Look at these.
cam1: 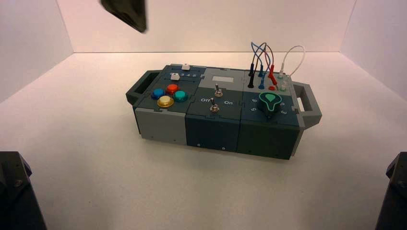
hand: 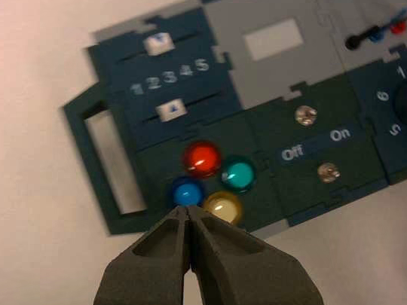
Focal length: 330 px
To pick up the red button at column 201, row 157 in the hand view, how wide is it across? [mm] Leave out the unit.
30
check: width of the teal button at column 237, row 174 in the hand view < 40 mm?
Yep
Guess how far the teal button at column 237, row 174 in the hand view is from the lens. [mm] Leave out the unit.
271
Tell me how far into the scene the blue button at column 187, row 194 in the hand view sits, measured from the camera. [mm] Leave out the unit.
268
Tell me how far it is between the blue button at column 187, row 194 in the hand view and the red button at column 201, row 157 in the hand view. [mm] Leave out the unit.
32
